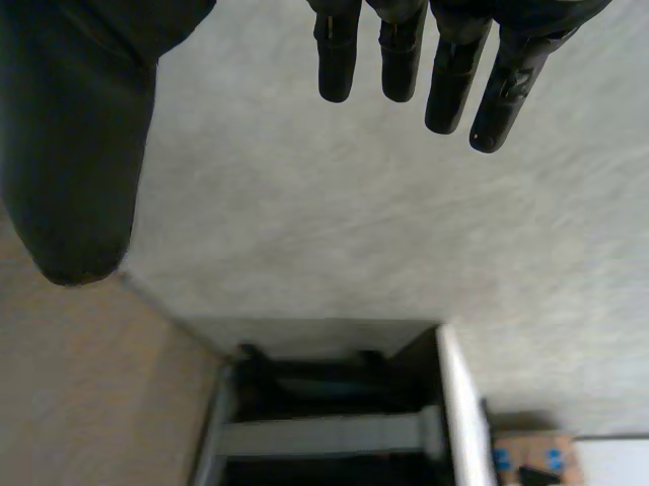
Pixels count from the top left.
Prompt: Quick one: the point at (23, 403) or the point at (347, 377), which is farther out from the camera?
A: the point at (23, 403)
B: the point at (347, 377)
Response: B

Prompt: Is the point at (184, 312) less than 60 cm out from the lens?
A: Yes
B: No
Response: B

Prompt: What is the depth value of the point at (244, 448)?
A: 123.3 cm
B: 64.9 cm
Response: A

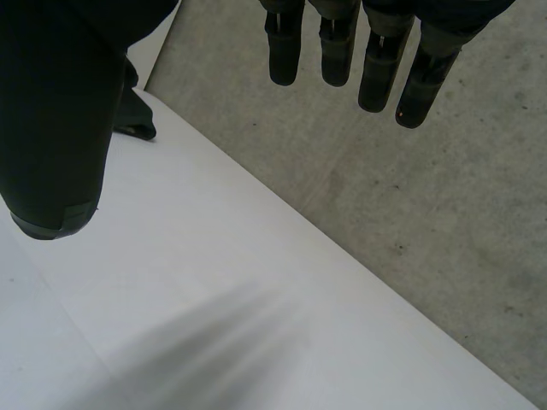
Prompt: Quick one: the point at (126, 206) or the point at (165, 332), which is farther out from the camera?
A: the point at (126, 206)
B: the point at (165, 332)
Response: A

Prompt: Is the point at (267, 109) less than 110 cm out from the lens?
A: No
B: Yes
Response: B

Prompt: What is the depth value of the point at (167, 351)?
A: 27.1 cm
B: 52.6 cm
Response: A

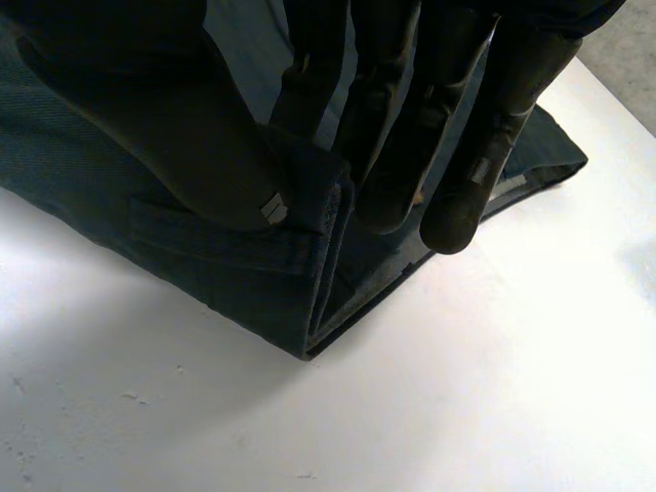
Prompt: Quick one: the point at (636, 322) or the point at (401, 315), which is farther out from the camera?
A: the point at (636, 322)
B: the point at (401, 315)
Response: A

Prompt: Is the point at (606, 267) less than 20 cm out from the lens?
A: Yes
B: No
Response: B

Prompt: What is the depth value of the point at (68, 469)?
A: 31.1 cm
B: 18.6 cm
C: 11.2 cm
Response: C

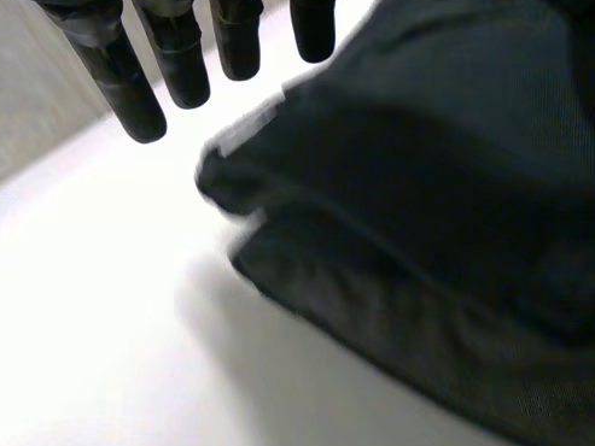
Prompt: Quick one: the point at (15, 43) or the point at (29, 426), which is farther out from the camera?
A: the point at (15, 43)
B: the point at (29, 426)
Response: A

Prompt: Is the point at (209, 409) less than 30 cm out from the lens?
A: Yes
B: No
Response: A

Prompt: What is the depth value of the point at (135, 323)?
A: 32.3 cm
B: 22.1 cm
C: 47.3 cm
D: 69.1 cm
Response: B

